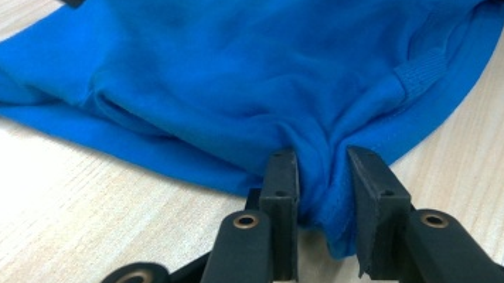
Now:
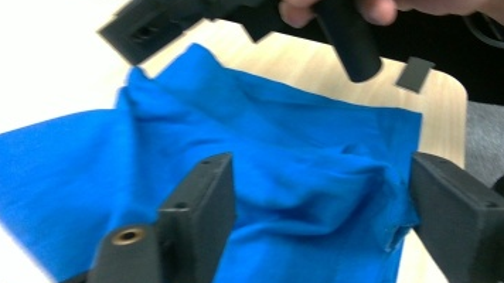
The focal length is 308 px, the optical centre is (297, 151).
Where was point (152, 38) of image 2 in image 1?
moved
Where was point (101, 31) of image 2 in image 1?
out of view
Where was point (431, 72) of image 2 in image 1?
out of view
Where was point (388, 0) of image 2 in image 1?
out of view
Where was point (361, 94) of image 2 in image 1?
out of view
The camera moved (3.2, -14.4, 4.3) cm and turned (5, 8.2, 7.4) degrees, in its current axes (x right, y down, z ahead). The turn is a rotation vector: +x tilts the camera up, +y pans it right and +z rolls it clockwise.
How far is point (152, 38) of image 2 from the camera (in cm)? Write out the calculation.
Same point in image 1: it moved, so can't triangulate
Estimated depth ≈ 15.2 cm
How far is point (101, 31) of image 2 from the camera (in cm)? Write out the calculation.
Same point in image 1: out of view, so can't triangulate
Estimated depth ≈ 14.7 cm
